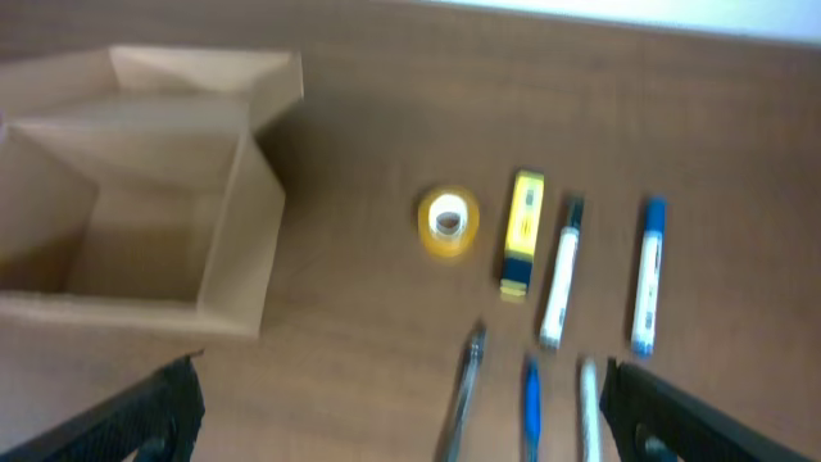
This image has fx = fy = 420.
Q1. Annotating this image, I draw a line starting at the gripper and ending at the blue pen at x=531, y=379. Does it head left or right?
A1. right

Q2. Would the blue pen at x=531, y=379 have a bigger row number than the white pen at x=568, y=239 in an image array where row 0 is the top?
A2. yes

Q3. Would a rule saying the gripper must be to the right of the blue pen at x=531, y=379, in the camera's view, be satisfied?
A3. no

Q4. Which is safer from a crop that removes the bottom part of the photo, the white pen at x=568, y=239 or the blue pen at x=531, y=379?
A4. the white pen

